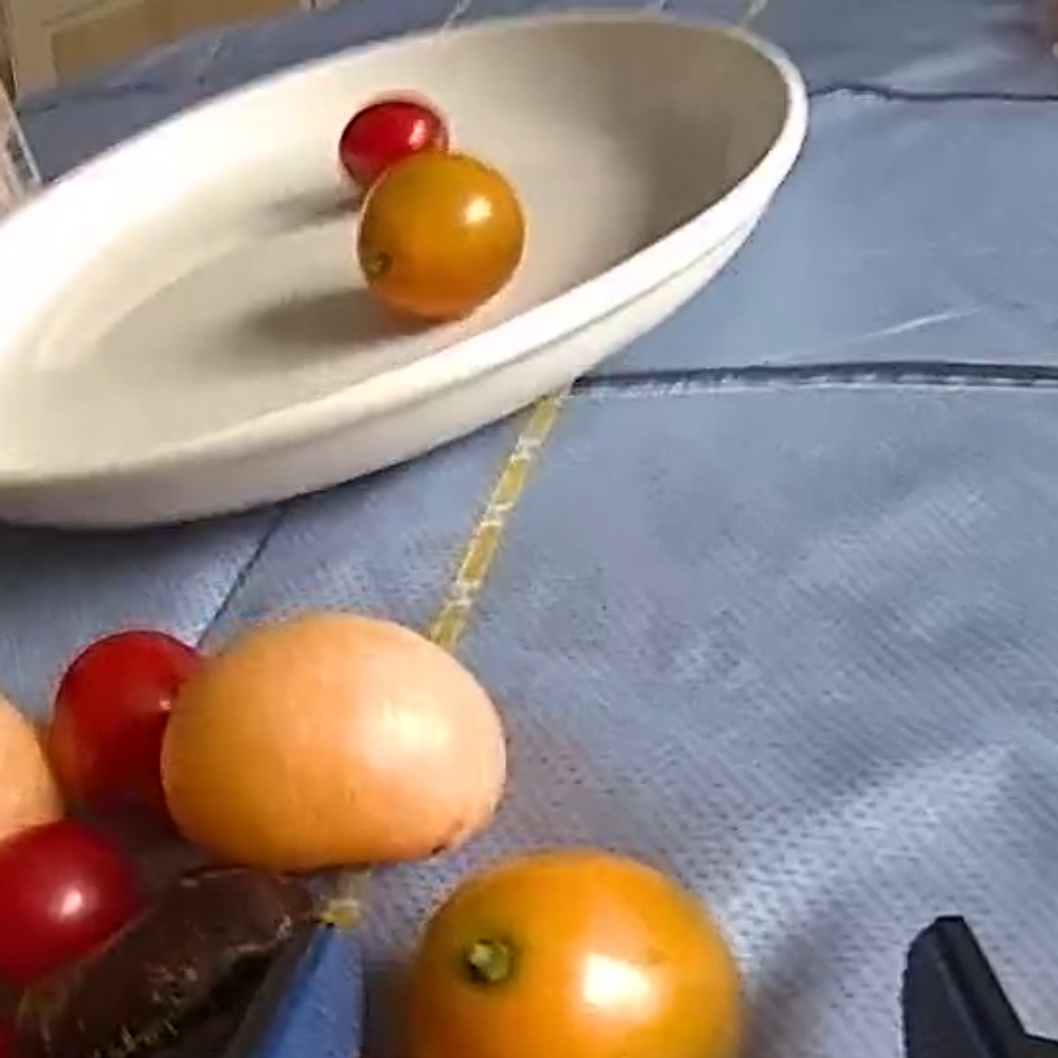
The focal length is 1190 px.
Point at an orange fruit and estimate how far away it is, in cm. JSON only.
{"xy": [574, 995], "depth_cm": 11.8}
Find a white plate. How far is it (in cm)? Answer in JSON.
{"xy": [167, 340], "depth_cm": 30.3}
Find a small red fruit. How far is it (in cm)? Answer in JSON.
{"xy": [392, 122], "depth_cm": 31.5}
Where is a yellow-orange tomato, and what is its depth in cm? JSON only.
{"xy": [446, 228], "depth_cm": 24.8}
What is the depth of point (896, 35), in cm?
38.2
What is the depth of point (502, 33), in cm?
36.1
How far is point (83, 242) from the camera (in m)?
0.349
